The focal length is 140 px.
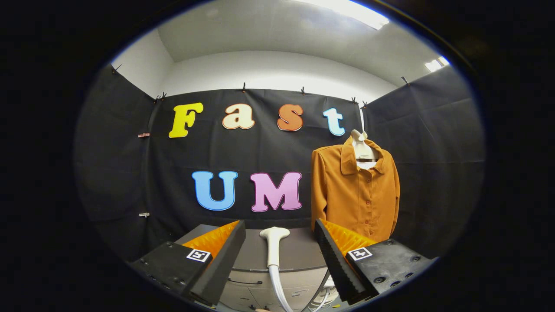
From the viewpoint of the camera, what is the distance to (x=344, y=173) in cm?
46.6

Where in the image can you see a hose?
(277, 288)

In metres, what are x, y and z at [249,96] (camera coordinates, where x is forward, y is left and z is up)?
(1.005, 0.250, 0.595)

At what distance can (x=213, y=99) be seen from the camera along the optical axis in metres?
0.940

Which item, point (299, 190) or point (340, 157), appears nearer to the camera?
point (340, 157)

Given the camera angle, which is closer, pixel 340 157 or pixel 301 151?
pixel 340 157

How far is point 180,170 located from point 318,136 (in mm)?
1080

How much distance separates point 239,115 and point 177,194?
80.0 centimetres

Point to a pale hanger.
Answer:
(363,149)

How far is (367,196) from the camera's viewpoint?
0.442 meters

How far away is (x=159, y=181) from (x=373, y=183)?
1.309 meters

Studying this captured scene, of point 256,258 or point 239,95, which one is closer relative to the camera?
point 256,258

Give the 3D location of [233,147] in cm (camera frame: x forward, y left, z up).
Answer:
(93.3, 31.8, 10.9)

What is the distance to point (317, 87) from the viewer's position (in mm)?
1185

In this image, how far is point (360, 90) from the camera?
4.263 ft

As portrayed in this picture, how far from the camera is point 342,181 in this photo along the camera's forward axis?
0.461 m

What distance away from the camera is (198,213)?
81.4 centimetres

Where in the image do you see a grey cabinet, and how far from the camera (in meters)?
(299, 251), 0.372 meters

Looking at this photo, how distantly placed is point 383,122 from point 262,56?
1.458 metres

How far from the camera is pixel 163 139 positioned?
0.810m
